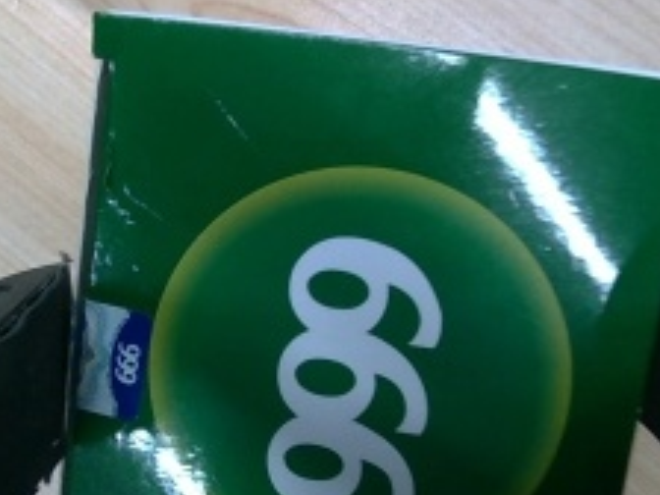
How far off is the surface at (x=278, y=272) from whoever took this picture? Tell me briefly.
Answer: 8.4 centimeters from the camera.
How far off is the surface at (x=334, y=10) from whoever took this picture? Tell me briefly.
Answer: 15.2 centimeters from the camera.
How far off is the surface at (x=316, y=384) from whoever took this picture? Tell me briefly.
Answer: 8.5 centimeters from the camera.
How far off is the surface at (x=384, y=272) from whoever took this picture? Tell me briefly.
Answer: 8.4 centimeters from the camera.
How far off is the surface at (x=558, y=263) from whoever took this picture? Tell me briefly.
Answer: 7.8 centimeters from the camera.
